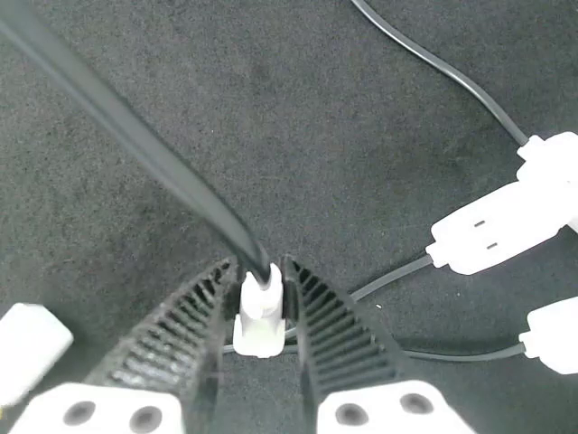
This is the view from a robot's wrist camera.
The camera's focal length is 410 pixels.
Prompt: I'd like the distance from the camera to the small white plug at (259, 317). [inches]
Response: Roughly 4.5 inches.

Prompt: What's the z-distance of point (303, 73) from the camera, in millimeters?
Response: About 219 millimeters from the camera.

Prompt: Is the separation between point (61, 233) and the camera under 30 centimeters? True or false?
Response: true

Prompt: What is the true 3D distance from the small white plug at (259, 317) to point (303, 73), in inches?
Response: About 5.8 inches.

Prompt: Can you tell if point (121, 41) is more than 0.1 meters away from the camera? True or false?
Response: true

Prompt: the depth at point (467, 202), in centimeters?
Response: About 20.8 centimeters.

